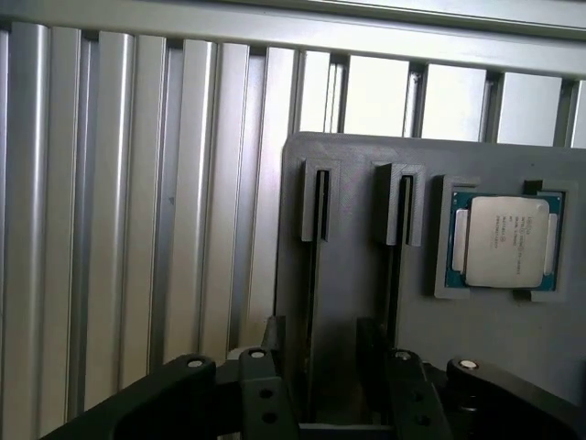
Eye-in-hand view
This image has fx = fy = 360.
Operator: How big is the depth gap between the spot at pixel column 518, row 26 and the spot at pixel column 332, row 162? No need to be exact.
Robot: It's 0.03 meters deeper.
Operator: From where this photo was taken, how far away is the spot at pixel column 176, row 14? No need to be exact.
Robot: Somewhere near 0.17 meters.
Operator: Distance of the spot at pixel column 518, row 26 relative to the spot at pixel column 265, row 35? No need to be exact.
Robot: Roughly 0.13 meters.
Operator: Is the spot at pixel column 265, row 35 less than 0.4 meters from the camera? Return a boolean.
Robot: true
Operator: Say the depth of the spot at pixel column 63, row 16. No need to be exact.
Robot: I'd say 0.17 meters.
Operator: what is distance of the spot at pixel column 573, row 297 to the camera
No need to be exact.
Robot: That's 0.18 meters.
